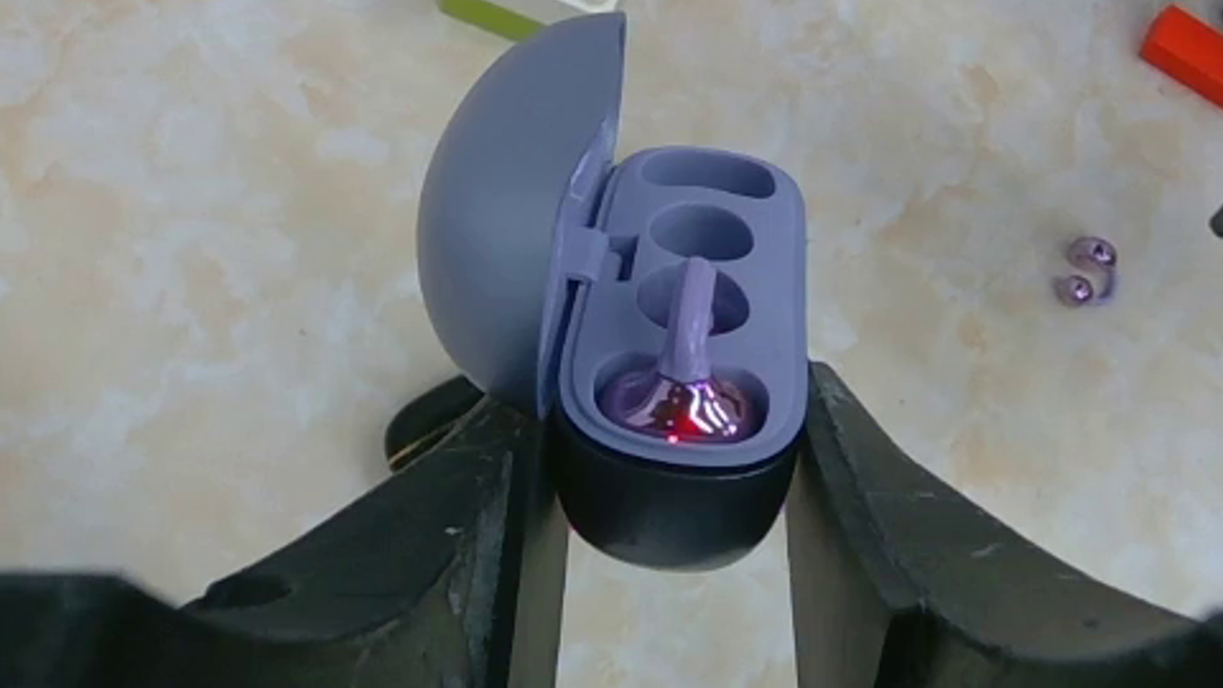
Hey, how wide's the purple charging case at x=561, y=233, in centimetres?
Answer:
5.7
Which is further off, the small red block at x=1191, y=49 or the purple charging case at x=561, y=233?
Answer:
small red block
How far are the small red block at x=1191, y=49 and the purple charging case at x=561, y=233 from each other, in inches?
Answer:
17.6
